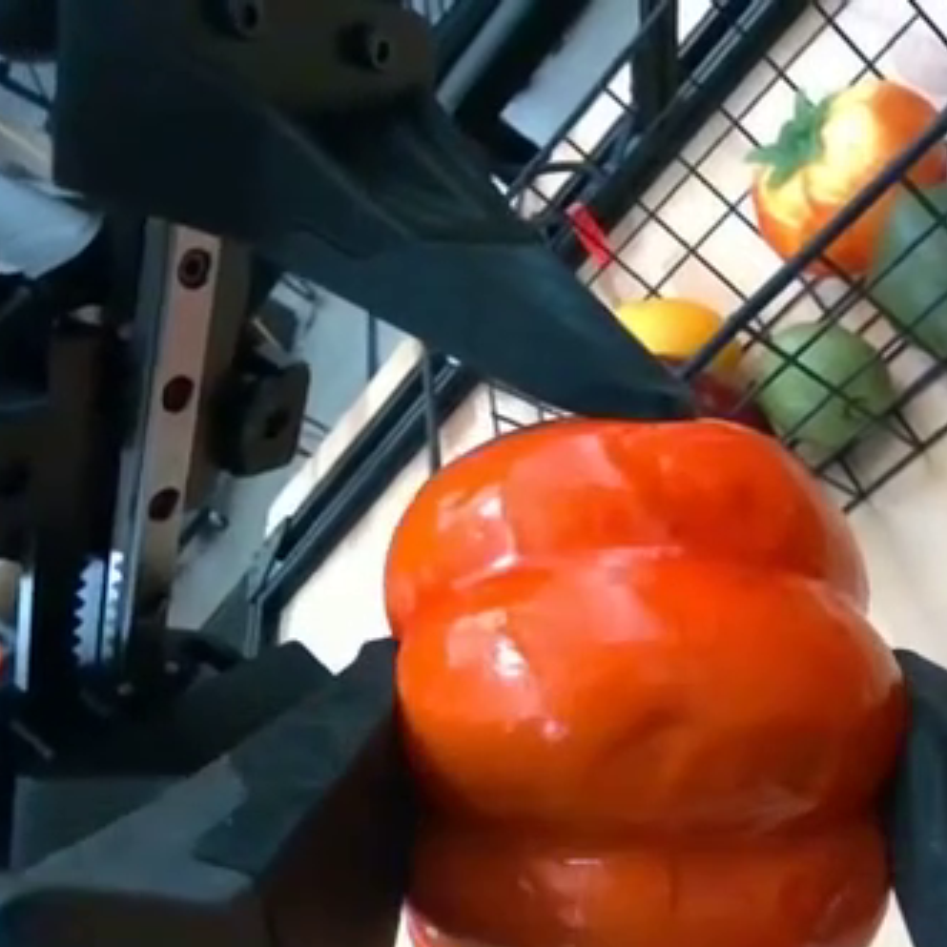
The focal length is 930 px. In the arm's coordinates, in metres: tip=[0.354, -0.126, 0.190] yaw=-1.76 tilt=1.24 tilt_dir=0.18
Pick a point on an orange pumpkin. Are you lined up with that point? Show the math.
Orange pumpkin: pixel (656, 710)
Where the gripper would land if lowered vertically: (645, 685)
Offset right in the image ≈ 0.016 m
Offset up in the image ≈ -0.017 m
Image right, in the arm's axes = (cos(yaw), sin(yaw)) = (cos(-1.76), sin(-1.76)) = (-0.188, -0.982)
Image up, in the arm's axes = (-sin(yaw), cos(yaw)) = (0.982, -0.188)
Move = offset right × image right + offset up × image up = 0.016 × (-0.188, -0.982) + (-0.017) × (0.982, -0.188) = (-0.020, -0.013) m
Goal = tip + move = (0.354, -0.126) + (-0.020, -0.013) = (0.334, -0.139) m
Length of the move = √((-0.020)² + (-0.013)²) = 0.024 m
Lined up (within 0.02 m)? 0.024 ≥ 0.02, so no
